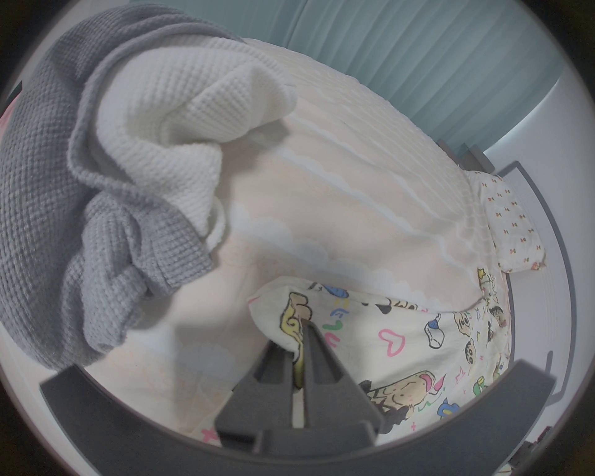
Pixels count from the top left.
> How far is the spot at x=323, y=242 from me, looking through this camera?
The camera is 4.0 in from the spot at x=323, y=242.
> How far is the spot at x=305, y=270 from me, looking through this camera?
The camera is 3.6 in from the spot at x=305, y=270.
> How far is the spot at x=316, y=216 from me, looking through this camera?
The camera is 4.3 in from the spot at x=316, y=216.
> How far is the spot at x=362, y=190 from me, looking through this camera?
The camera is 5.7 in from the spot at x=362, y=190.
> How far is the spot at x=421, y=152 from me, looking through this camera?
The camera is 13.6 in from the spot at x=421, y=152.
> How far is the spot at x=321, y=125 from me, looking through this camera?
The camera is 6.8 in from the spot at x=321, y=125.
